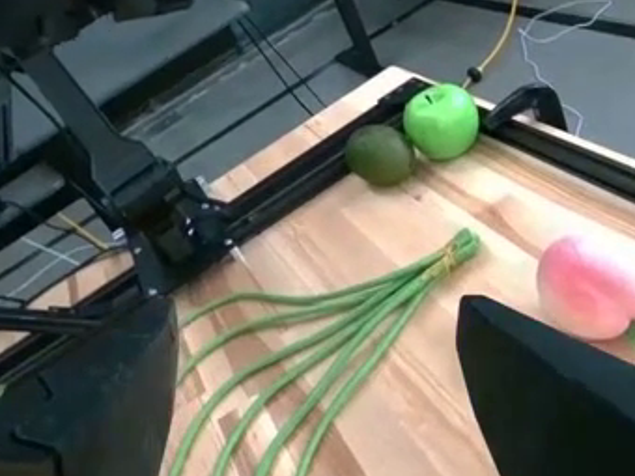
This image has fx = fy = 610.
The speckled green fruit @ (441, 111) is roughly 7.9 cm across.
For the green pebbled avocado @ (380, 154), the width is 7.7 cm.
The estimated depth of the green pebbled avocado @ (380, 154) from the camera is 67.4 cm.
